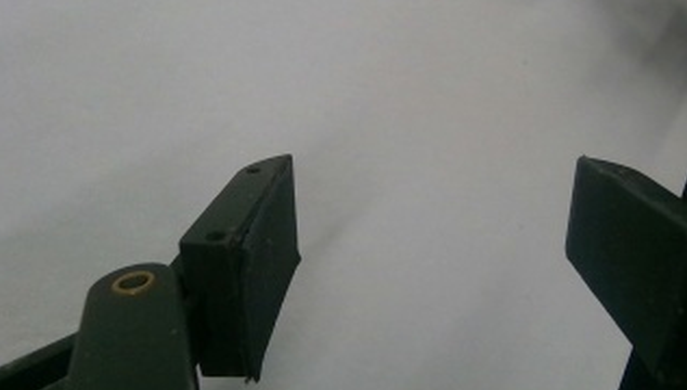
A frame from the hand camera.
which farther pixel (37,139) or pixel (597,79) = Pixel (597,79).
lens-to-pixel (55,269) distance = 0.132 m.
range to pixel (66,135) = 0.147 m.
